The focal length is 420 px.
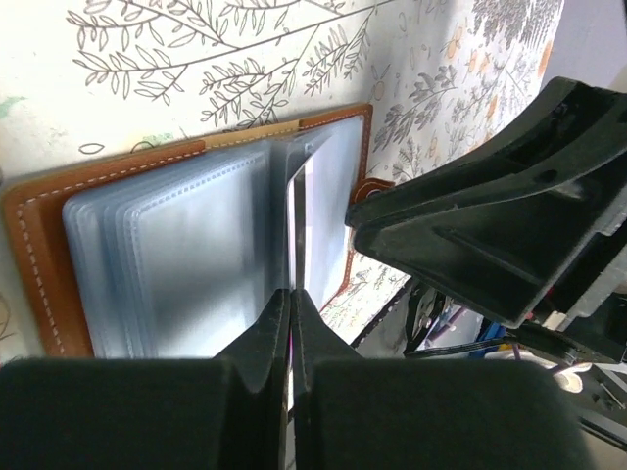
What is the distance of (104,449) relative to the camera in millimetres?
28

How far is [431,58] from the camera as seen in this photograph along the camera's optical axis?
0.244 m

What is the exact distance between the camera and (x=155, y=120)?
11.4cm

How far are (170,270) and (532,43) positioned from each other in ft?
1.466

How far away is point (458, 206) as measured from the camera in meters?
0.173

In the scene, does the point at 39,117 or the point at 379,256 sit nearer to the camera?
the point at 39,117

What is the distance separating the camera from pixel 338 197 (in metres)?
0.195

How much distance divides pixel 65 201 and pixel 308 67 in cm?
10.0

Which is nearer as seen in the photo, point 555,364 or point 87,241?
point 87,241

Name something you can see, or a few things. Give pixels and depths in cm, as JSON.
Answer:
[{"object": "card holder", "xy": [32, 264], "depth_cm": 9.8}]

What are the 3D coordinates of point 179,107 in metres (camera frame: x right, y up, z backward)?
(-0.038, 0.036, -0.119)

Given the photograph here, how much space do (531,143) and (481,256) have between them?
61 mm

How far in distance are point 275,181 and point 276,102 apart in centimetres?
2.9

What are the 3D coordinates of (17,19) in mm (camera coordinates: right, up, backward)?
(-59, 43, -81)

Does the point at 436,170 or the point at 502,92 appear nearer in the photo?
the point at 436,170

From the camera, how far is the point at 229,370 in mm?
35

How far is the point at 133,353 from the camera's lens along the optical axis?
116 mm

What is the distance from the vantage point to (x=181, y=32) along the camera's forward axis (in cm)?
11.2
